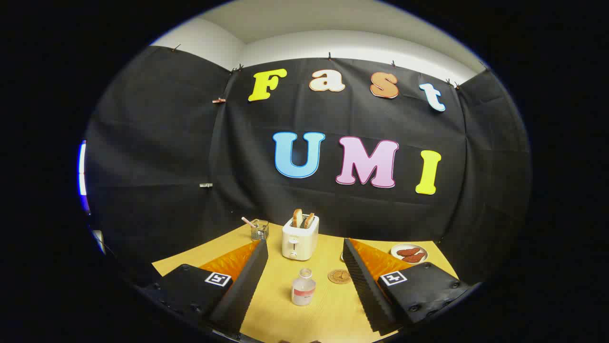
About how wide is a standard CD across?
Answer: About 12 centimeters
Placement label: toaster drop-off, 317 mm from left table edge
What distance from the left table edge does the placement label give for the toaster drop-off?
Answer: The label gives 317 mm from the left table edge.
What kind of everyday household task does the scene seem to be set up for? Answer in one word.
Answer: Cooking
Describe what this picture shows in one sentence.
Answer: A fisheye view past two black and orange gripper fingers shows a wooden table with a white toaster holding bread, a small bottle, a round coaster and a plate of food, in front of a black curtain with colorful letters.
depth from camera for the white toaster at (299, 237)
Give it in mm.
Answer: 524 mm
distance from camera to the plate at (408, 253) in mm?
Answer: 537 mm
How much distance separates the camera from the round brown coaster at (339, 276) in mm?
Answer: 446 mm
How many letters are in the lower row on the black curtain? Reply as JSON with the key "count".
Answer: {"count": 3}
